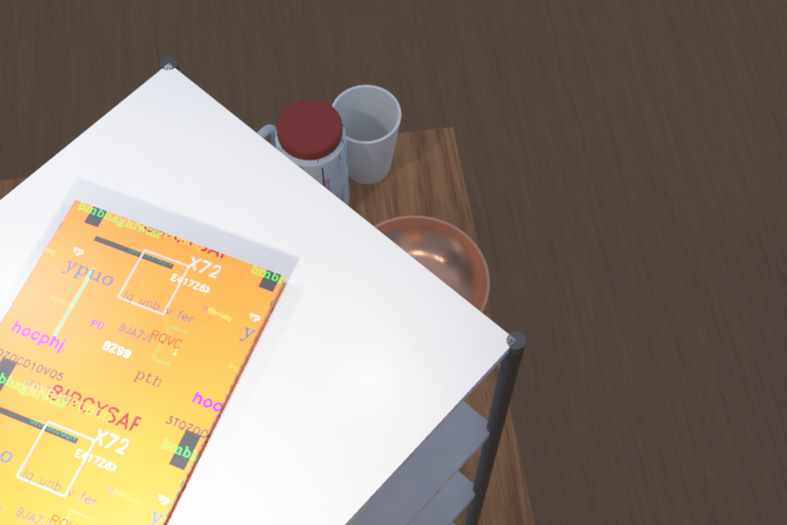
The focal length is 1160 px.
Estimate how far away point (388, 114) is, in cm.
127.1
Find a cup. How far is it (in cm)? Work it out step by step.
Location: (369, 124)
Opposite edges: (361, 85), (383, 178)
Size in the image = sqrt((383 - 361)^2 + (178 - 85)^2) = 96 px
Physical size: about 10.8 cm
Distance from the camera = focal length * physical size / size in the image = 1160 * 10.8 / 96 = 130.5 cm
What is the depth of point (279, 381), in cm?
68.9
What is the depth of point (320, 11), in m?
2.58
